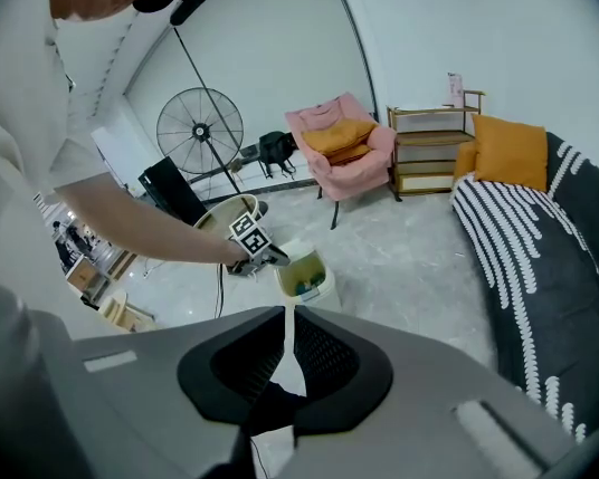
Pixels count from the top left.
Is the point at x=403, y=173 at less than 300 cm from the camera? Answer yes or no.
Yes
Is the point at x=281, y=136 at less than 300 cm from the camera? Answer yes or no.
Yes
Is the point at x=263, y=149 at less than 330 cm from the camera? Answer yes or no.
Yes
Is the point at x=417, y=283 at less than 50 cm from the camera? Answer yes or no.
No
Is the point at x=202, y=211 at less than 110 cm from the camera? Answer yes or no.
No
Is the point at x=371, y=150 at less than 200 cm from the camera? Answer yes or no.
Yes
